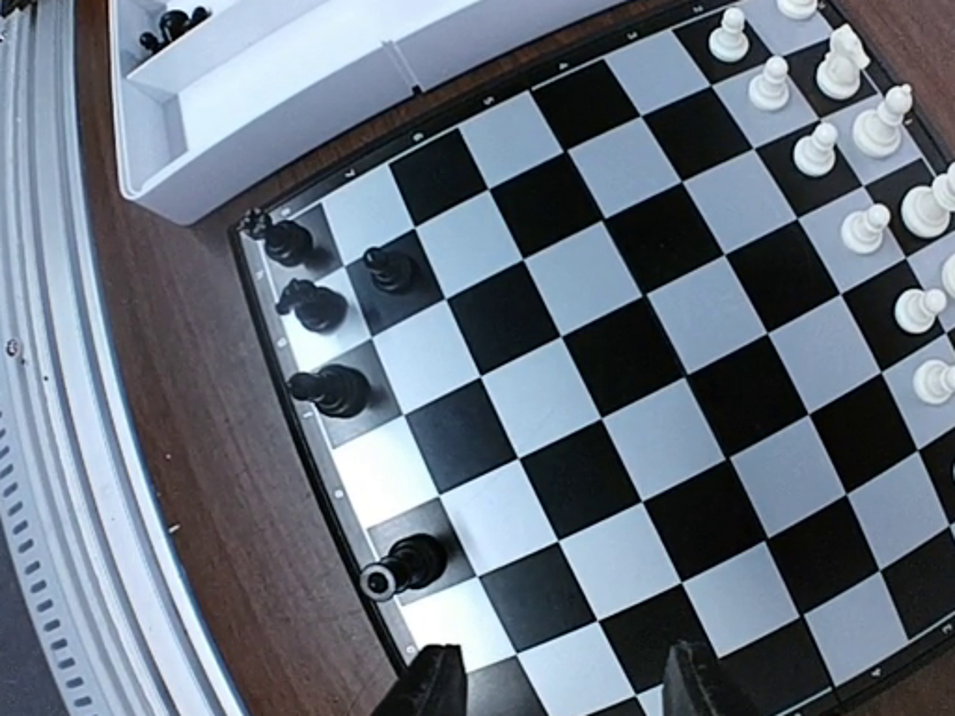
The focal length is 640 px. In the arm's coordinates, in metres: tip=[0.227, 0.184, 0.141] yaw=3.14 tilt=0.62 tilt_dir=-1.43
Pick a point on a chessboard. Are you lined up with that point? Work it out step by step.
Chessboard: at (653, 429)
Where the gripper would land if it went straight down: (599, 569)
Offset right in the picture ~ 0.020 m
Offset up in the picture ~ 0.047 m
Picture right, in the arm's axes = (cos(yaw), sin(yaw)) = (cos(3.14), sin(3.14)) = (-1.000, 0.002)
Picture up, in the arm's axes = (-sin(yaw), cos(yaw)) = (-0.002, -1.000)
Move = offset right * picture right + offset up * picture up = 0.020 * (-1.000, 0.002) + 0.047 * (-0.002, -1.000) = (-0.020, -0.047) m
Goal = tip + move = (0.227, 0.184) + (-0.020, -0.047) = (0.207, 0.137) m
Length of the move = sqrt((-0.020)**2 + (-0.047)**2) = 0.051 m
Lined up (within 0.02 m)? 0.051 >= 0.02, so no
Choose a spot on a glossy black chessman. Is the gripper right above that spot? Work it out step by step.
Glossy black chessman: at (334, 390)
Where the gripper would land if it went straight down: (599, 569)
Offset right in the picture ~ -0.089 m
Offset up in the picture ~ 0.062 m
Picture right, in the arm's axes = (cos(yaw), sin(yaw)) = (cos(3.14), sin(3.14)) = (-1.000, 0.002)
Picture up, in the arm's axes = (-sin(yaw), cos(yaw)) = (-0.002, -1.000)
Move = offset right * picture right + offset up * picture up = -0.089 * (-1.000, 0.002) + 0.062 * (-0.002, -1.000) = (0.089, -0.062) m
Goal = tip + move = (0.227, 0.184) + (0.089, -0.062) = (0.316, 0.122) m
Length of the move = sqrt(0.089**2 + (-0.062)**2) = 0.108 m
Lined up (within 0.02 m)? 0.108 >= 0.02, so no
